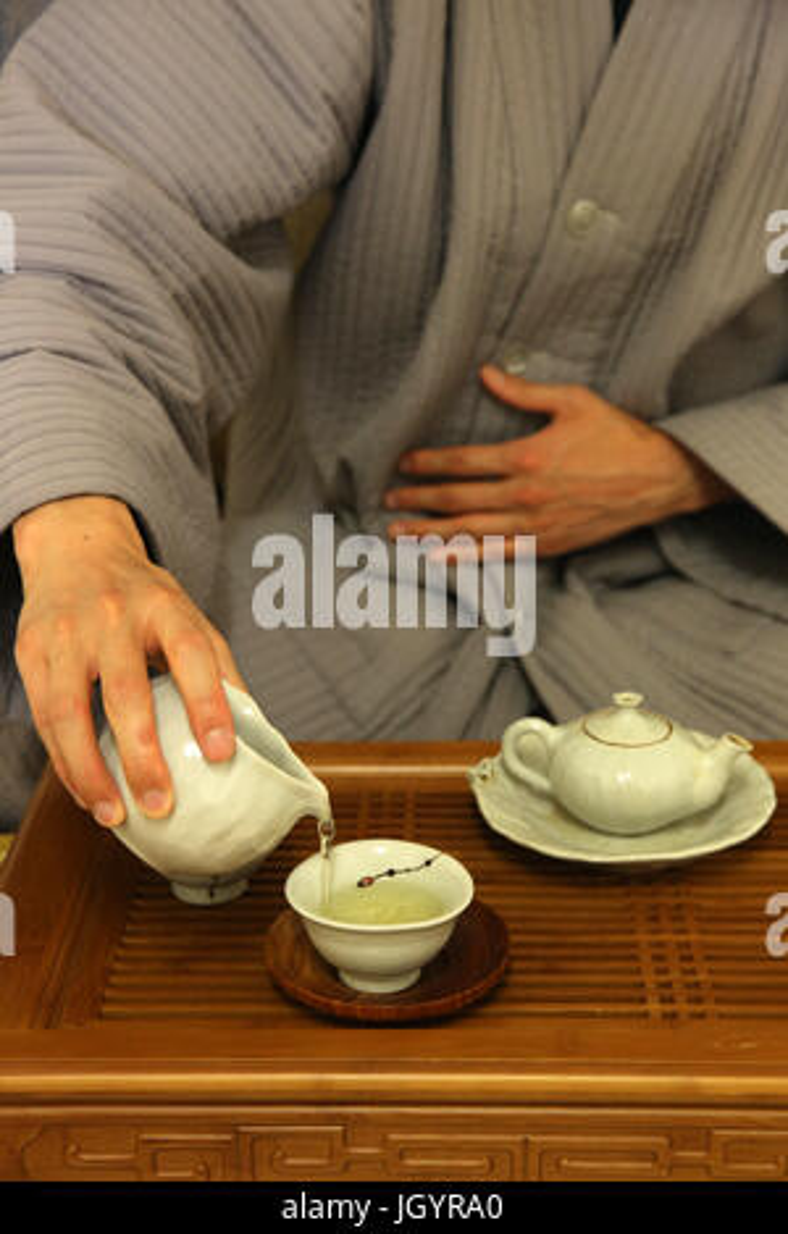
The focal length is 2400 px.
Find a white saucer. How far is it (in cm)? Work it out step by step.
Position in the image: (623, 849)
Endpoints: (484, 817), (765, 823)
Apparent span = √((765 - 484)² + (823 - 817)²) = 281 px
True span ≈ 15.2 cm
Depth = focal length · true span / apparent span = 2400 · 15.2 / 281 = 129.8 cm
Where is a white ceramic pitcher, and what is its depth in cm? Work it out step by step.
Position in the image: (216, 799)
Endpoints: (179, 896), (256, 704)
Apparent span = √((256 - 179)² + (896 - 704)²) = 207 px
True span ≈ 10.1 cm
Depth = focal length · true span / apparent span = 2400 · 10.1 / 207 = 117.1 cm
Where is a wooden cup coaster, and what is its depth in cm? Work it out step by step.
Position in the image: (421, 999)
Endpoints: (274, 978), (505, 967)
Apparent span = √((505 - 274)² + (978 - 967)²) = 231 px
True span ≈ 11.2 cm
Depth = focal length · true span / apparent span = 2400 · 11.2 / 231 = 116.4 cm
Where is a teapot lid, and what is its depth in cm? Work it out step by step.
Position in the image: (626, 723)
Endpoints: (584, 720), (671, 725)
Apparent span = √((671 - 584)² + (725 - 720)²) = 87 px
True span ≈ 4.7 cm
Depth = focal length · true span / apparent span = 2400 · 4.7 / 87 = 129.7 cm
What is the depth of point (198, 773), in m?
1.161
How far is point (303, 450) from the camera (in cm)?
175.4
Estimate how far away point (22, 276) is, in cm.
140.8
